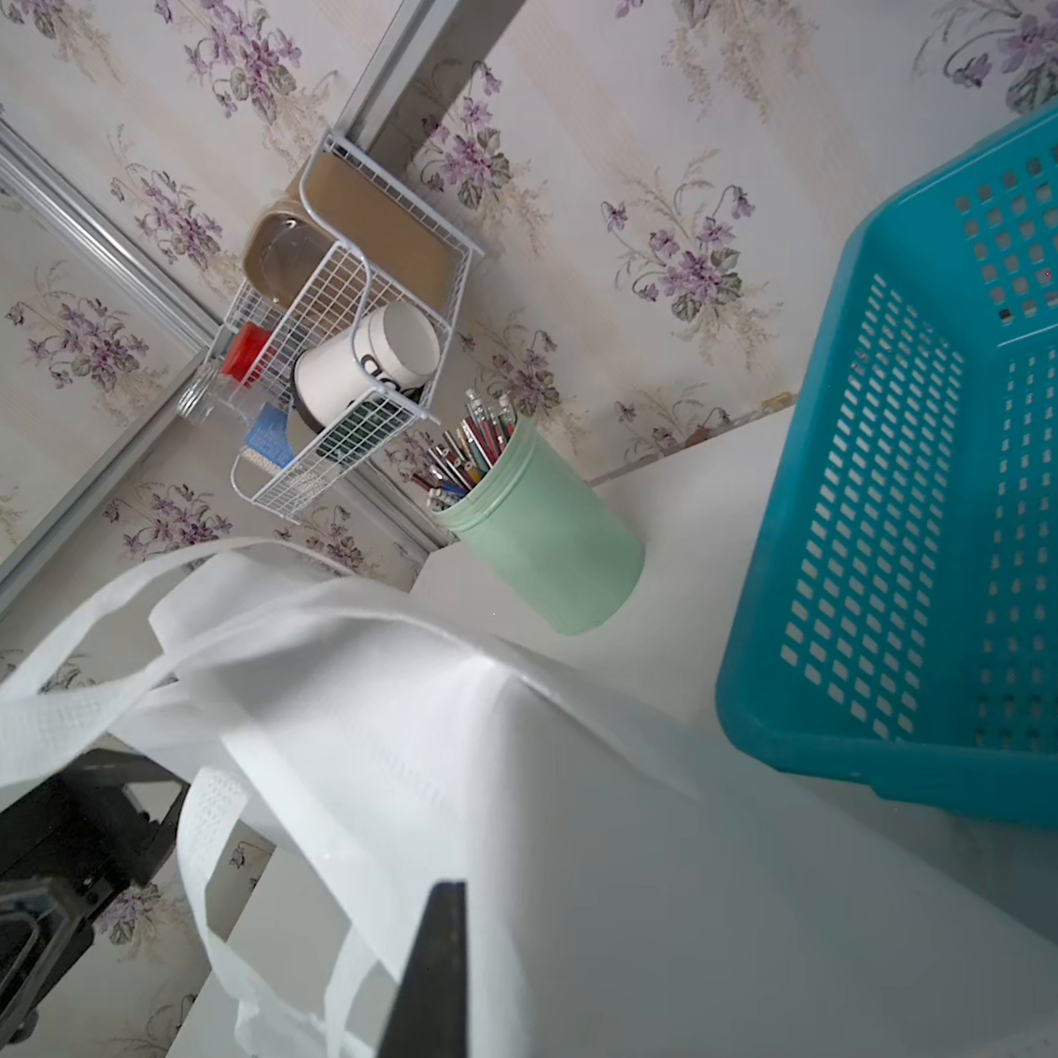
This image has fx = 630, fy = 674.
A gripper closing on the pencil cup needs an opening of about 0.096 meters.
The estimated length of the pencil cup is 0.151 meters.
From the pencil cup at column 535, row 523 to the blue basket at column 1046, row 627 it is 0.290 meters.
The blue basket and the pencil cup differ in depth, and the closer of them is the blue basket.
